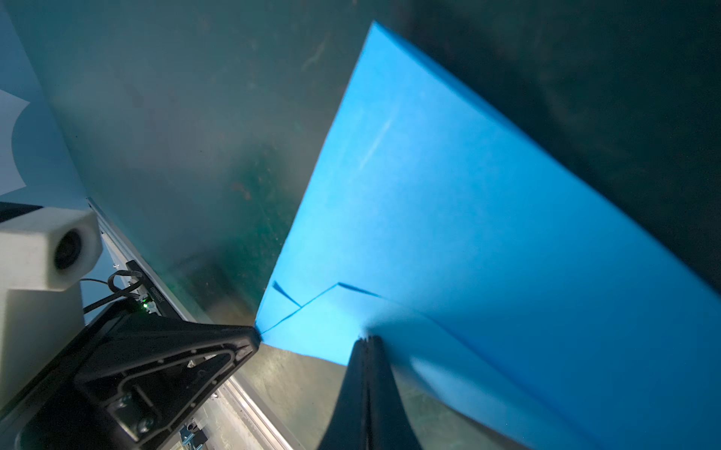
Give me the range from the camera to the paper plane located at 449,218. Give it in inches.
Answer:
2.2 in
In this picture, how far from the camera is pixel 509,423, in inches?
Answer:
2.8 in
Pixel 476,426 or pixel 121,137, which one's closer?
Answer:
pixel 476,426
Find the real distance, not the image one, between pixel 219,165 and the paper plane located at 449,218. Give it in inches.
Answer:
4.2 in
please estimate depth for pixel 219,165
Give it in inches.
Answer:
4.6 in
